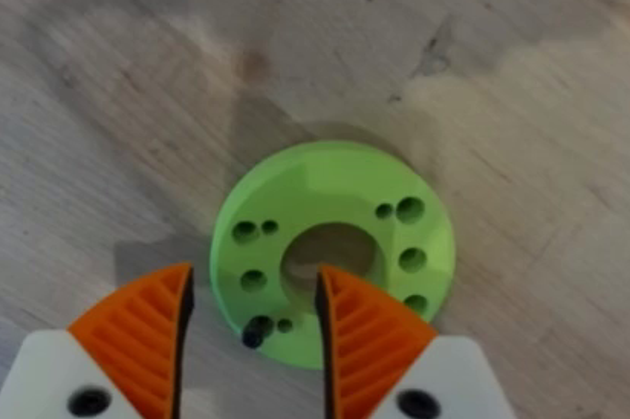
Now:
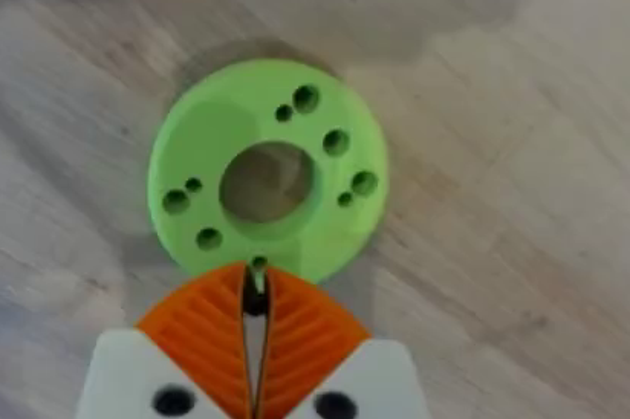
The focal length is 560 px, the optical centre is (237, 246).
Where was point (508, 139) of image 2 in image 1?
[555, 235]
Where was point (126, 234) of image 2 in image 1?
hidden
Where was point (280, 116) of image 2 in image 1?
moved
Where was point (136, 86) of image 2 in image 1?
[177, 179]
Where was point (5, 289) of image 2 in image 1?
hidden
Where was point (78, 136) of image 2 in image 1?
[122, 223]
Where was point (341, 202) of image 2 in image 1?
moved
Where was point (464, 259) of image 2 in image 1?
[507, 351]
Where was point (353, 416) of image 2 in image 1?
on the gripper
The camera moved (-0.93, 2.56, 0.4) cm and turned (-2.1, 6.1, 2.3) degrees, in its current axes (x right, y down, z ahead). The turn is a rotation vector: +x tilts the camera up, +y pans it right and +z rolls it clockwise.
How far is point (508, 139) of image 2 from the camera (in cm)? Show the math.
Match in image 1: (555, 235)
Lens distortion: small
With the camera's turn undone = (555, 235) rotated by (2.1, -6.1, -2.3) degrees = (480, 205)
Parallax in y = 205 - 139 = 66 px
Pixels from centre = 205 - 246 = -41 px
Depth = (focal length * move down - pixels from centre * move ahead) / parallax = (560 * 2.56 - (-41) * 0.4) / 66 = (1433.6 - (-16.4)) / 66 = 1450 / 66 = 22.0 cm
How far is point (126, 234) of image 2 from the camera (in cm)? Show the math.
Match in image 1: hidden, so can't triangulate
Depth by eye ~ 22.2 cm
